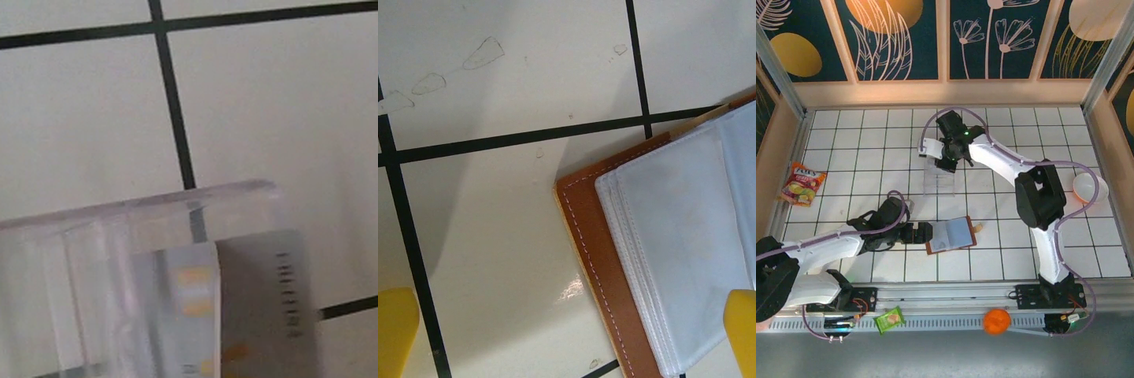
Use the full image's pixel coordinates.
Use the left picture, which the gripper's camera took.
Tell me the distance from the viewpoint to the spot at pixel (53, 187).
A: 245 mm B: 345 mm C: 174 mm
C: 174 mm
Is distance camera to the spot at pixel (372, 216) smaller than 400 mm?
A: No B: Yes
B: Yes
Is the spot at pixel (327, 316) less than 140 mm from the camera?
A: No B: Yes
A: No
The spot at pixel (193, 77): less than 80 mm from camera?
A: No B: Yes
A: No
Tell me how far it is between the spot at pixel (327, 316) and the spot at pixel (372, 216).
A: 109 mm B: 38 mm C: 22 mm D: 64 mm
B: 38 mm
